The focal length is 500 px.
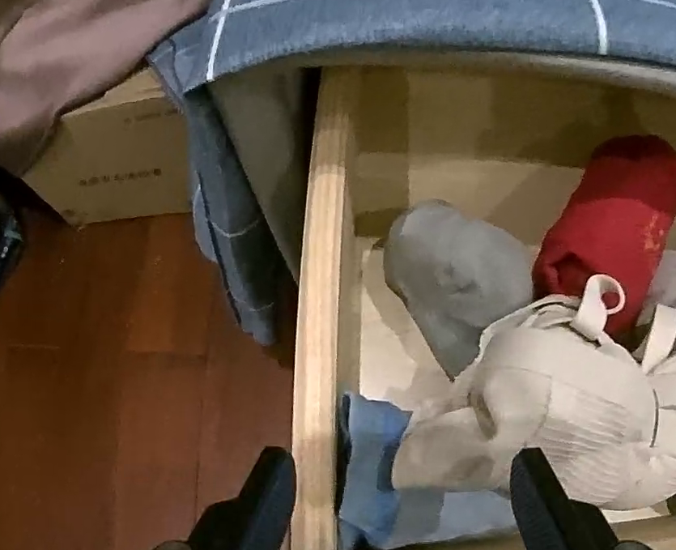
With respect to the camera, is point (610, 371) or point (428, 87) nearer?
point (610, 371)

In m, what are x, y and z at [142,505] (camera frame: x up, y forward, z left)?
(-0.273, 0.529, 0.248)

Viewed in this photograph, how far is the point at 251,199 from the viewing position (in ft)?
0.799

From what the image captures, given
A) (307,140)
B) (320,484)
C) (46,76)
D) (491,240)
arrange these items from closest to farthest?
(320,484) < (491,240) < (307,140) < (46,76)

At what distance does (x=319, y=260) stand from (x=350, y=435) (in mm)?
67

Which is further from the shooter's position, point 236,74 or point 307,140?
point 307,140

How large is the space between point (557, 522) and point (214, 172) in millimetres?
182

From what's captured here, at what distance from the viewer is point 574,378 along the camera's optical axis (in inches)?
5.38

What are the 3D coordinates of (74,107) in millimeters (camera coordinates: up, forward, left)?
(180, 454, 282)

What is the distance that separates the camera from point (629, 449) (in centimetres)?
14.8

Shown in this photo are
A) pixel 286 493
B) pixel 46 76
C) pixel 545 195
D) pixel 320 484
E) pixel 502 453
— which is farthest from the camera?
pixel 46 76

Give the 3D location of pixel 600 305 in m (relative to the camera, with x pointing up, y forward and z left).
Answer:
(-0.011, 0.175, -0.102)

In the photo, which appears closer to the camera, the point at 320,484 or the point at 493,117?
the point at 320,484

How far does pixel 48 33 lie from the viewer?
1.484 ft

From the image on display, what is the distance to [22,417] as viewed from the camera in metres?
0.587

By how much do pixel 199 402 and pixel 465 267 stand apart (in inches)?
18.20

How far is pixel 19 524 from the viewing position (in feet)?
1.736

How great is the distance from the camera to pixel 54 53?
17.64 inches

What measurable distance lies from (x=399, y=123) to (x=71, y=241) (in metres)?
0.587

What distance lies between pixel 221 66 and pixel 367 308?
5.93 inches

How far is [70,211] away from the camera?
0.651 metres

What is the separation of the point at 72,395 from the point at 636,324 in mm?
649

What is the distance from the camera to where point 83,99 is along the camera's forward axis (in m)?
0.452
